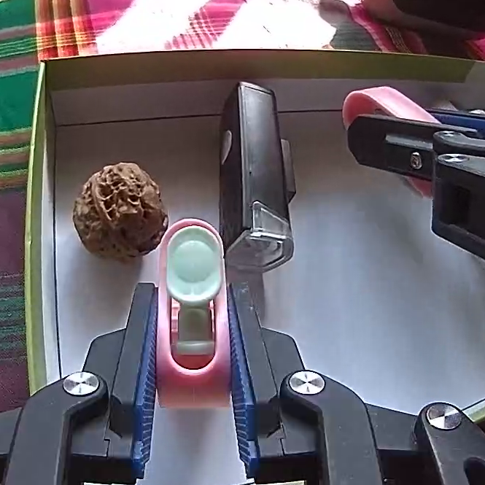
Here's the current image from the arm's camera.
Input: one word, left or right: which side of the pink clip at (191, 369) is the walnut on in the picture?
Output: left
Input: Ignoring horizontal offset, is the walnut down or up from the pink clip in the frame?
Output: up
Input: Is the pink clip less than 4.1 cm wide? True or false?
Output: true
